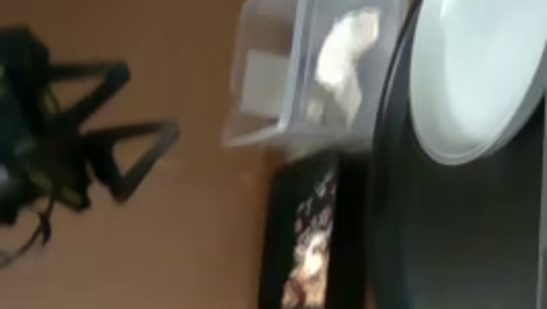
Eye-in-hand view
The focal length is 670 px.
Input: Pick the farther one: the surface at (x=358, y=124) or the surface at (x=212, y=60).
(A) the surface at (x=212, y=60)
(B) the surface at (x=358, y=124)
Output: (A) the surface at (x=212, y=60)
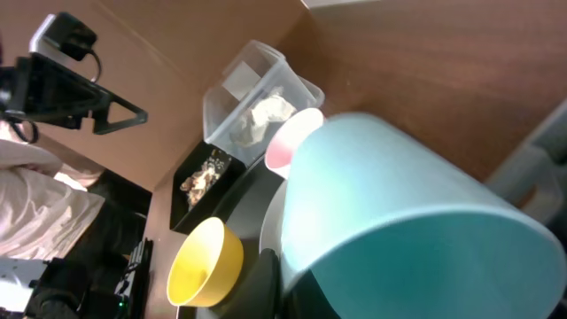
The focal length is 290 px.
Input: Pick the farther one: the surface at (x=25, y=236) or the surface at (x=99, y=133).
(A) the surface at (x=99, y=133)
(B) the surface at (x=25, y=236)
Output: (B) the surface at (x=25, y=236)
